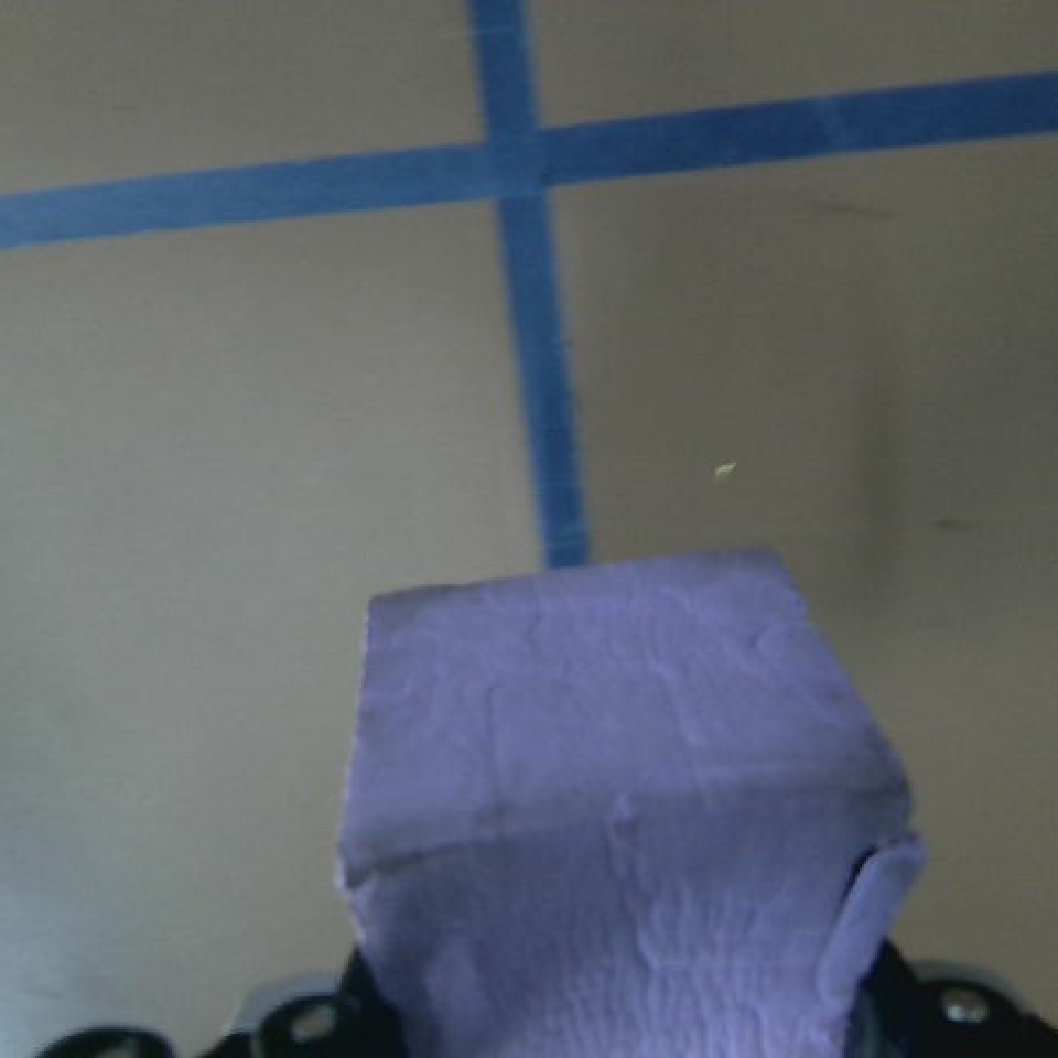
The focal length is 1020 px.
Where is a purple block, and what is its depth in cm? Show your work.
Pixel: (629, 843)
Edge pixels: (347, 804), (909, 804)
Size in the image = 909 - 347 = 562 px
True size ≈ 5.9 cm
Depth = focal length × true size / size in the image = 1020 × 5.9 / 562 = 10.7 cm
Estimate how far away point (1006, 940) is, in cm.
23.4
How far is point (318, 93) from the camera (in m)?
0.181
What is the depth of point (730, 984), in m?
0.114
